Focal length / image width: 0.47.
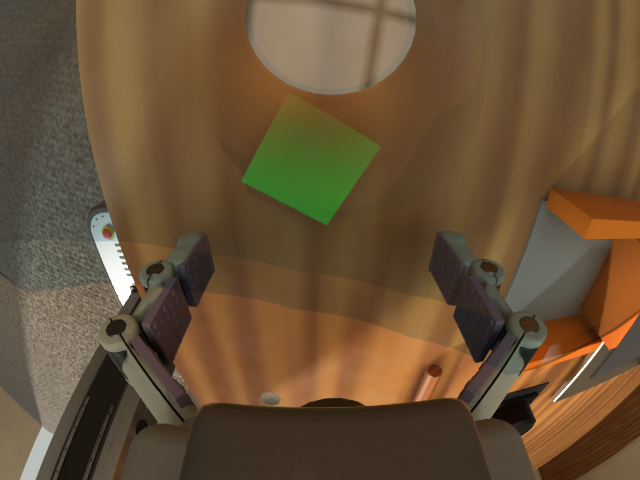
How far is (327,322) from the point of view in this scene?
195 mm

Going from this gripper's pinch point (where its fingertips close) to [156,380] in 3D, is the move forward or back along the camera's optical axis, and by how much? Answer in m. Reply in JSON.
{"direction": "back", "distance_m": 0.074}

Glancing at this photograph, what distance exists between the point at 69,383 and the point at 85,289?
1.537 m

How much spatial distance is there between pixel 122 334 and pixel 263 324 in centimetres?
12.5

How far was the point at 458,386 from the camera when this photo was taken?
251mm

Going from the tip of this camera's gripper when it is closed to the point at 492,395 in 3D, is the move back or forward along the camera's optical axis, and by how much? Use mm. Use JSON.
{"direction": "back", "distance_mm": 75}

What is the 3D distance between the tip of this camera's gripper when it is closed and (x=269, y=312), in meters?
0.073

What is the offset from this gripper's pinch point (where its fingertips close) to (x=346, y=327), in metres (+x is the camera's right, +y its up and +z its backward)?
(0.017, -0.054, -0.058)

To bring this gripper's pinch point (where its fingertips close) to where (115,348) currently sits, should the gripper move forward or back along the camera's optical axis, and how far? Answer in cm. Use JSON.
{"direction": "back", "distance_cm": 6.7}

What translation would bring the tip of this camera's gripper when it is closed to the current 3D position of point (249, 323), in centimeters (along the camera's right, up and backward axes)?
(-4.9, -5.2, -5.6)

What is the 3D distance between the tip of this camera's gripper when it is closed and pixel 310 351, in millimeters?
105

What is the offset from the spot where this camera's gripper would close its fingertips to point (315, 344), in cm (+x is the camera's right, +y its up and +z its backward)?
(-0.4, -7.0, -6.7)

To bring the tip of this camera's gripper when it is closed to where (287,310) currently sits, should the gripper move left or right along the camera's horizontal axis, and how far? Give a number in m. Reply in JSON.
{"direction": "left", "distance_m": 0.022}

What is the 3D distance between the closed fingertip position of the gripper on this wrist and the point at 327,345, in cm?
9.8

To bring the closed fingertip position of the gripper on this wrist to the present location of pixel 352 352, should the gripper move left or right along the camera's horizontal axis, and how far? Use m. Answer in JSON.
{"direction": "right", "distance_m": 0.023}

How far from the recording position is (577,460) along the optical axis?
160.4cm

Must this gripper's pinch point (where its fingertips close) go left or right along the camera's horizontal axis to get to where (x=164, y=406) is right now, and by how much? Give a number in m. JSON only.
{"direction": "left", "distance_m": 0.042}

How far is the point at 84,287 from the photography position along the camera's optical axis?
1170mm

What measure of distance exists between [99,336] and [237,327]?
12.8 cm

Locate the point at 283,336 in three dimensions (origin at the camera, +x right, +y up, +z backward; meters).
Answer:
(-0.025, -0.067, -0.202)
